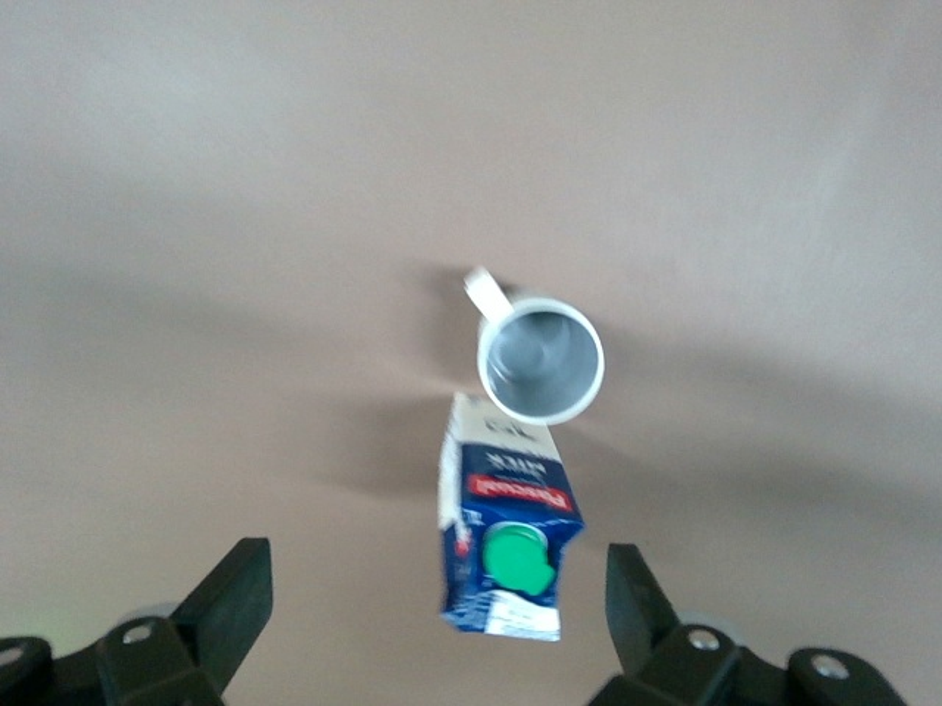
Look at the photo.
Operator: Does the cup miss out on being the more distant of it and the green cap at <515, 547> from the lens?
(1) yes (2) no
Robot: (2)
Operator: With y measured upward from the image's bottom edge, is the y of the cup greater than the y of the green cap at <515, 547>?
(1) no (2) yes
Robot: (2)
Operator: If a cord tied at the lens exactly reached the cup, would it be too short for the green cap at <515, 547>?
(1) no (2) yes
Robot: (1)
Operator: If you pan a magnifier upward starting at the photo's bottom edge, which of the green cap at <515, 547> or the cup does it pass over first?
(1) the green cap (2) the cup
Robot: (1)
